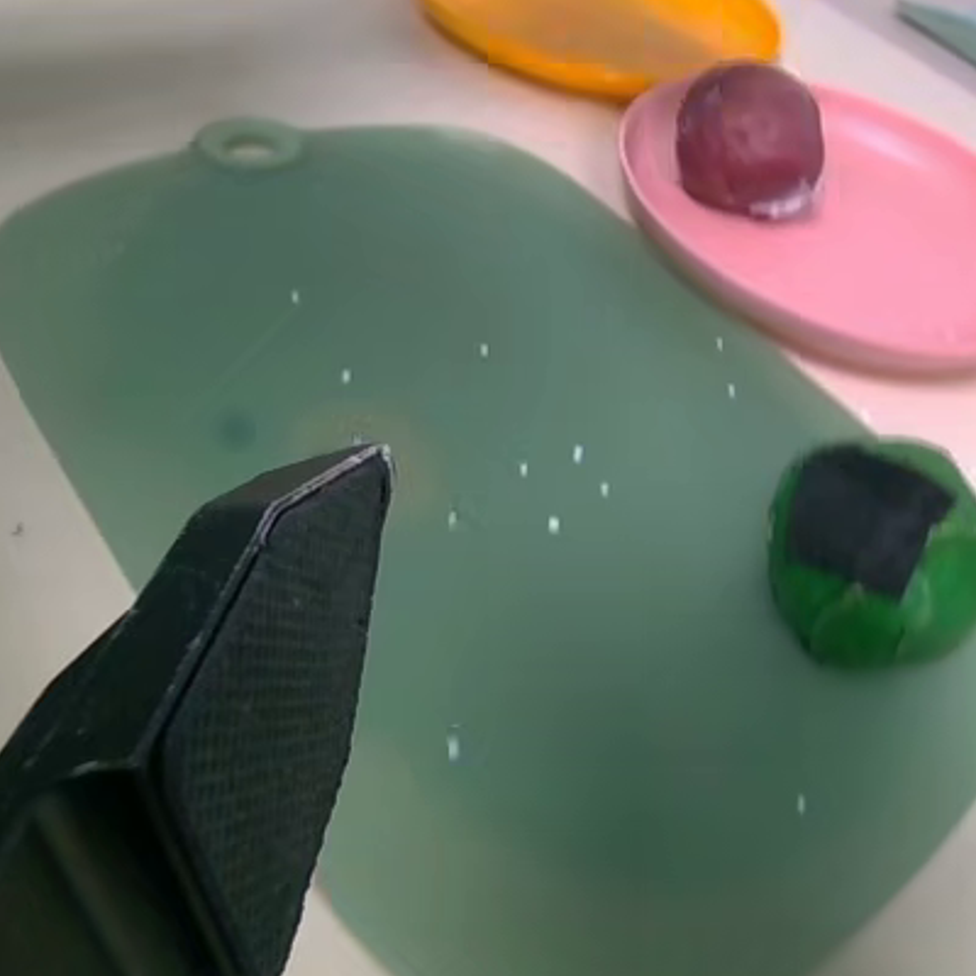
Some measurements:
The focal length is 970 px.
From this photo, how wide is the maroon ball at pixel (x=750, y=123)?
a: 0.057 m
b: 0.084 m
c: 0.039 m
d: 0.027 m
a
Depth of the maroon ball at pixel (x=750, y=123) from the viewer?
a: 0.048 m
b: 0.368 m
c: 0.095 m
d: 0.187 m
b
